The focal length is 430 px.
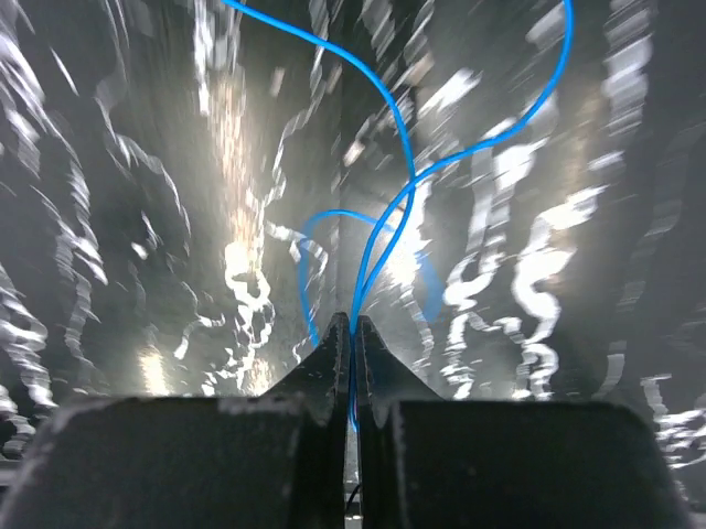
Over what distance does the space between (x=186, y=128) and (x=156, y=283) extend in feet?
0.32

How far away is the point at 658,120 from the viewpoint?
0.20 m

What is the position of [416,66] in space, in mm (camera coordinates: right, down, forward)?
(27, -92, 195)

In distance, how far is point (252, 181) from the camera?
22.3 cm

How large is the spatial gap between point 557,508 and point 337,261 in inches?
8.53

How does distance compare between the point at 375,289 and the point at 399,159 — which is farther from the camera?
the point at 375,289

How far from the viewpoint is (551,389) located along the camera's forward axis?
11.10 inches

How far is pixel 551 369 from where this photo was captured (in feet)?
0.90

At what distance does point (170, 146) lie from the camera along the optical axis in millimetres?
216

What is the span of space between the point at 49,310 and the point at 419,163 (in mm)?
244

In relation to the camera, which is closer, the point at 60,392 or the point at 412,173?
the point at 412,173

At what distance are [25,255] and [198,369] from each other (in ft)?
0.40

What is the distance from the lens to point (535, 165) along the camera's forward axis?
213mm

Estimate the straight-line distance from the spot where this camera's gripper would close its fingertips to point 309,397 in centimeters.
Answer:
7.0

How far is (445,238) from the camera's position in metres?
0.23

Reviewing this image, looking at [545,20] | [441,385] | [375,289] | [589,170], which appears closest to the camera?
[545,20]

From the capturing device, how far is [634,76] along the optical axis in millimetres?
192

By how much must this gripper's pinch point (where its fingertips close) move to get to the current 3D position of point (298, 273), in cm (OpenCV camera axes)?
(-3.2, -1.7, 9.9)

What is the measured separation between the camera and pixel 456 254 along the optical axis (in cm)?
23.8

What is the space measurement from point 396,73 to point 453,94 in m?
0.03

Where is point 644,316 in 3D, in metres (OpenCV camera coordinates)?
(0.169, 0.028, 0.252)

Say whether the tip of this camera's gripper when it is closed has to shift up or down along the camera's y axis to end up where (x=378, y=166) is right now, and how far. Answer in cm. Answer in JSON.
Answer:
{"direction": "up", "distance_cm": 7.1}

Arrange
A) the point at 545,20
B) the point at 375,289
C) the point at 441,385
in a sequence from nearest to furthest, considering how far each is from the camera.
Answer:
the point at 545,20 < the point at 375,289 < the point at 441,385

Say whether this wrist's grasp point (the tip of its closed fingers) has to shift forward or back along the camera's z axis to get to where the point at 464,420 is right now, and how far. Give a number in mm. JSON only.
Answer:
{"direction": "back", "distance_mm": 116}

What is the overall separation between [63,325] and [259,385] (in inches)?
5.15

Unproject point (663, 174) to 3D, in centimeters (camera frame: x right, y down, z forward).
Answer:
(15.2, -4.7, 21.2)
